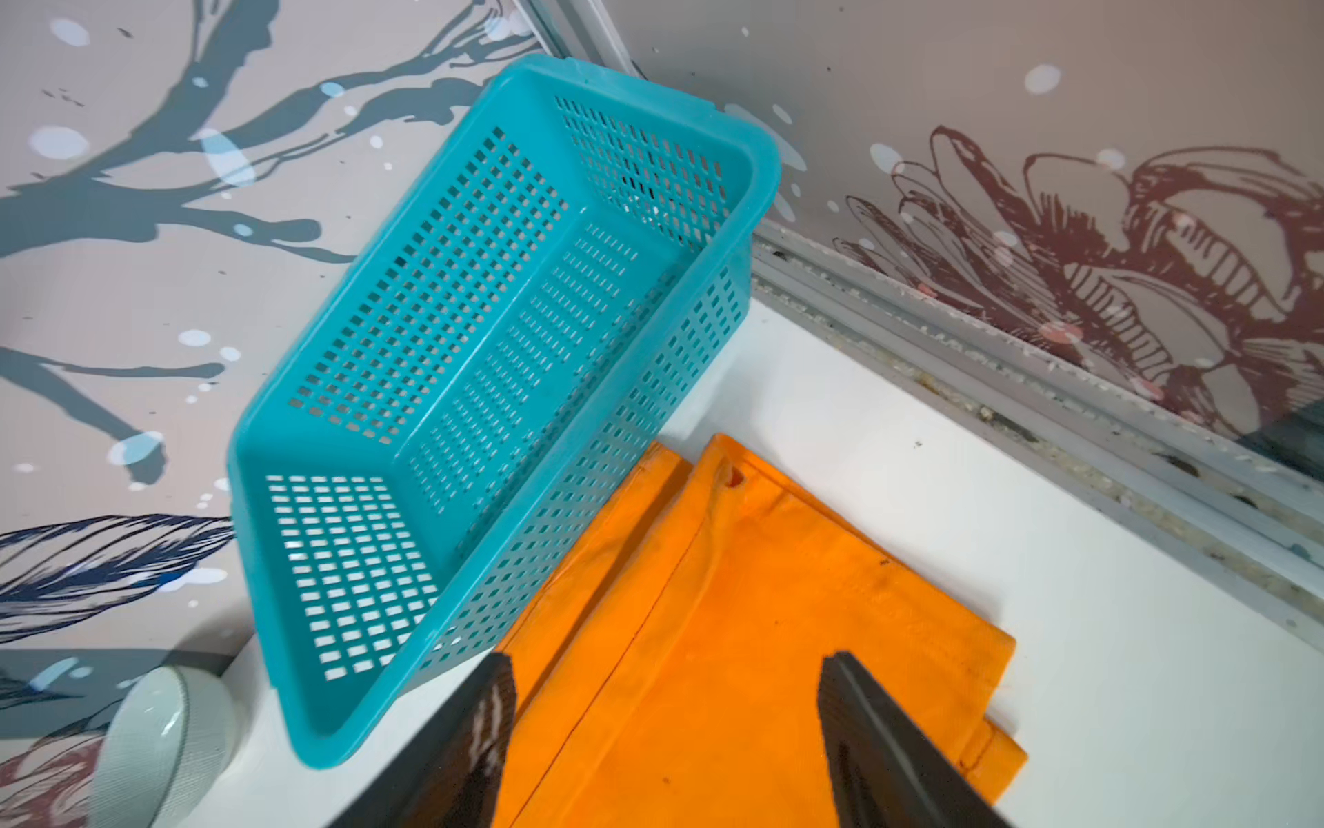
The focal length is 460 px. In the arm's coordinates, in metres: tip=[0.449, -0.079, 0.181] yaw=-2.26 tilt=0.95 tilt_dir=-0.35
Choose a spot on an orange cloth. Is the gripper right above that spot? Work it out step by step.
Orange cloth: pixel (669, 645)
Going straight down, the gripper lands at: (803, 647)
Offset right in the picture ≈ -0.073 m
Offset up in the picture ≈ -0.001 m
Picture right, in the arm's axes = (cos(yaw), sin(yaw)) = (cos(-2.26), sin(-2.26)) = (-0.636, -0.772)
Picture up, in the arm's axes = (-sin(yaw), cos(yaw)) = (0.772, -0.636)
Move = offset right × picture right + offset up × picture up = -0.073 × (-0.636, -0.772) + (-0.001) × (0.772, -0.636) = (0.046, 0.057) m
Goal = tip + move = (0.449, -0.079) + (0.046, 0.057) = (0.495, -0.022) m
Length of the move = √(0.046² + 0.057²) = 0.073 m
Lined up (within 0.02 m)? 0.073 ≥ 0.02, so no
